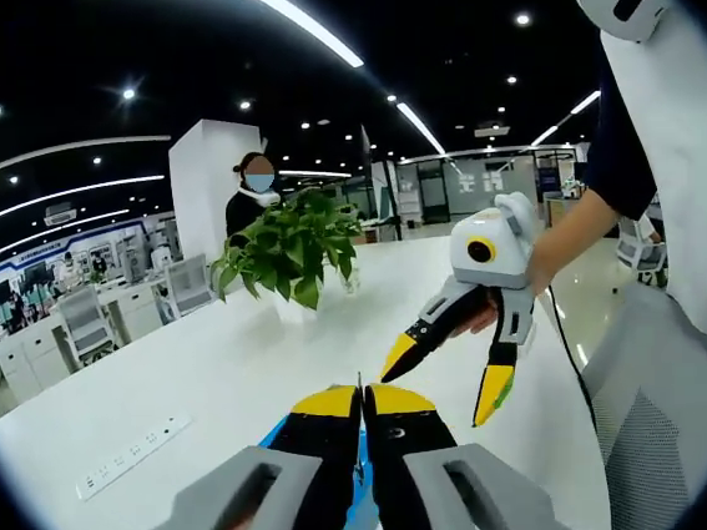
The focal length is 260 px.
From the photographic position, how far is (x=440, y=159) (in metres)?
5.178

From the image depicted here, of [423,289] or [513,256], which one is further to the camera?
[423,289]

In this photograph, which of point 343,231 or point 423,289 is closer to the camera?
point 343,231

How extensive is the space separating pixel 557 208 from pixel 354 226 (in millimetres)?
5479

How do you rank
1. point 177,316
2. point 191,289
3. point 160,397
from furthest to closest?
point 191,289 > point 177,316 > point 160,397

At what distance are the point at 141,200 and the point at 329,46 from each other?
16.110 ft

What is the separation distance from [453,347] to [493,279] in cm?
27.3

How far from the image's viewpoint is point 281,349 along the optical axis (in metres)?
0.554

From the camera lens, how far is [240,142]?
10.385 ft

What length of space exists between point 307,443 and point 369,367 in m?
0.403

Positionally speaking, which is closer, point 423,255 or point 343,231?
point 343,231

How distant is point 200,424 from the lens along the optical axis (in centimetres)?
31.3

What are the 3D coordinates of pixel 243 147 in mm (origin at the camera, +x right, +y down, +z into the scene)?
(-1560, -1654, 3237)

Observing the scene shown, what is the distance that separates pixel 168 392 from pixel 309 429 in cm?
53.6

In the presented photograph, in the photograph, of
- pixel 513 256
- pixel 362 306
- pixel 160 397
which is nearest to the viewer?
pixel 513 256

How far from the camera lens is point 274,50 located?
205.9cm

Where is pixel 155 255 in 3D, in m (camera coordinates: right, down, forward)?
(-2.574, -0.132, 2.708)

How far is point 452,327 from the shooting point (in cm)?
24.8

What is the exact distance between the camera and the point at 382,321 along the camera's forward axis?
62.2cm

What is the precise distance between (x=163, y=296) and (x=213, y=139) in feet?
6.703

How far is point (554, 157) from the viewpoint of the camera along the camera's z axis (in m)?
4.422

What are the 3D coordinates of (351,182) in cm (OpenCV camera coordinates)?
(-5.8, -174.7, 541.0)

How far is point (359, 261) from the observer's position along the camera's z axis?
1362mm
